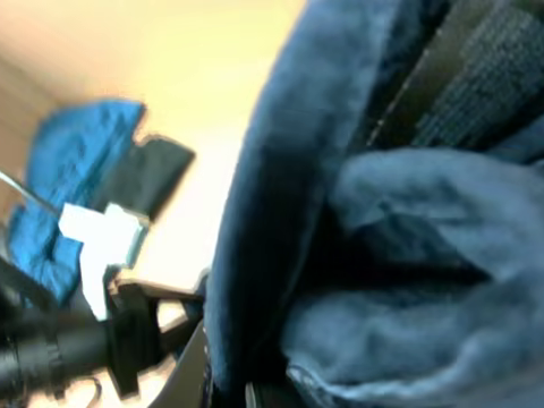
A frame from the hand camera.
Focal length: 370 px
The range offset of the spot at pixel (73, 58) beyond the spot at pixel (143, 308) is 34.9 centimetres.
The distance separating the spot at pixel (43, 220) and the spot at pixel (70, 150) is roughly 14.4 centimetres.
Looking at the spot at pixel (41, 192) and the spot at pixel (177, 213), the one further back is the spot at pixel (41, 192).
